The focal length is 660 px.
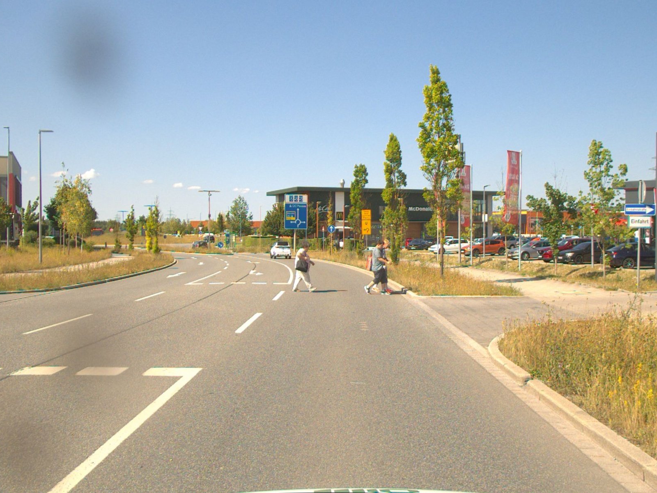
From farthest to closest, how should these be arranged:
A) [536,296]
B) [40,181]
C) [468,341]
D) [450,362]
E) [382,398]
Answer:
[40,181] → [536,296] → [468,341] → [450,362] → [382,398]

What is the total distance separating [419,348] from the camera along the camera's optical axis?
9724 mm

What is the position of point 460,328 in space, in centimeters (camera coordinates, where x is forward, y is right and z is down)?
(1182, 235, 139)

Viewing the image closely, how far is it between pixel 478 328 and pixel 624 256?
28756mm

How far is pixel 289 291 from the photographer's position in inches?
769

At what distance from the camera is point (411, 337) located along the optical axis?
35.5ft

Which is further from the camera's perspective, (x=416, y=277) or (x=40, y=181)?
(x=40, y=181)

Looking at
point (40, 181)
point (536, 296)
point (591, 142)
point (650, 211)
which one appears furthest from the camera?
point (40, 181)

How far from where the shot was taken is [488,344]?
9.82m

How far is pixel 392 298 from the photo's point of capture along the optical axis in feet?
58.6

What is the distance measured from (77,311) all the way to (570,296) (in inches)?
472

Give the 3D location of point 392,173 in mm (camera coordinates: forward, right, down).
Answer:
(34129, 3299, -3608)

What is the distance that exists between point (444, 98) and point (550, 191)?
554 inches

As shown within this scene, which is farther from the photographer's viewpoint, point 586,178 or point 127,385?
point 586,178

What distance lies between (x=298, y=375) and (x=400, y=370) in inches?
50.4

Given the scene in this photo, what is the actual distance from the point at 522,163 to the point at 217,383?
33650 mm

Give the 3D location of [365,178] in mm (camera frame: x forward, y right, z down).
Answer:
(44609, 2490, -4357)

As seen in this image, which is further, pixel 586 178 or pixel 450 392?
pixel 586 178

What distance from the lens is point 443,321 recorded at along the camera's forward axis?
508 inches

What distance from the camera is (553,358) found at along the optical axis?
696 cm

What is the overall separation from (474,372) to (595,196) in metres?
24.6

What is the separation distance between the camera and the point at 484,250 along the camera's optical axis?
186ft

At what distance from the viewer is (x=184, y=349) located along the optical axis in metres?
9.35
